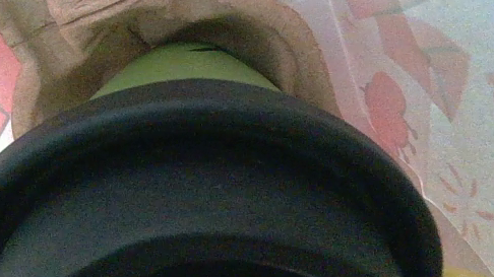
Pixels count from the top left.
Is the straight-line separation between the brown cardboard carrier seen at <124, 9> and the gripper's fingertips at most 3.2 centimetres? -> No
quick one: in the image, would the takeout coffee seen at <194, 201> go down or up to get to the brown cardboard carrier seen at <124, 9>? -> Up
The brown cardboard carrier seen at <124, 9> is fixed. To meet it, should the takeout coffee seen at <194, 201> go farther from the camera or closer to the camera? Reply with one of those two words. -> Farther
